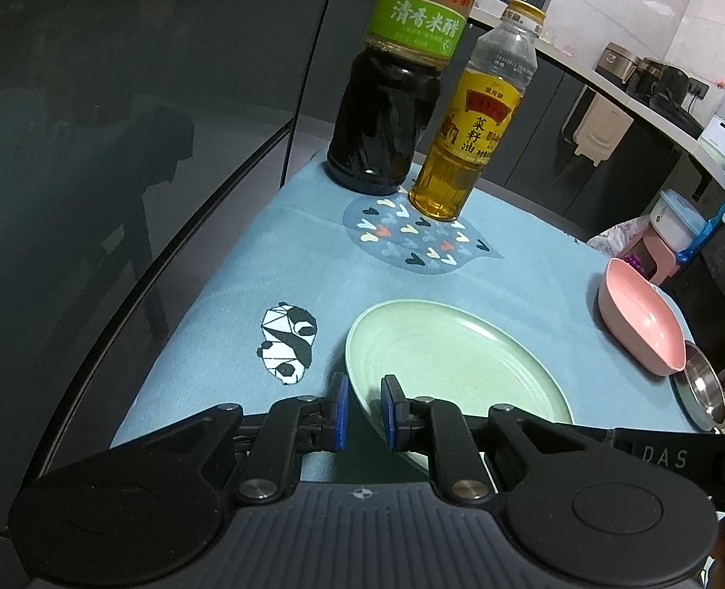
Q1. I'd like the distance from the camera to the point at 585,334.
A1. 29.2 centimetres

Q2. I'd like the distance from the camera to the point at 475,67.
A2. 24.1 centimetres

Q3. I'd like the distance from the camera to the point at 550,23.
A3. 129.6 centimetres

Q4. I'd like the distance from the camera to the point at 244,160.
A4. 48.1 centimetres

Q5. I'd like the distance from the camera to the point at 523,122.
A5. 126.0 centimetres

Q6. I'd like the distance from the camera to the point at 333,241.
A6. 27.3 centimetres

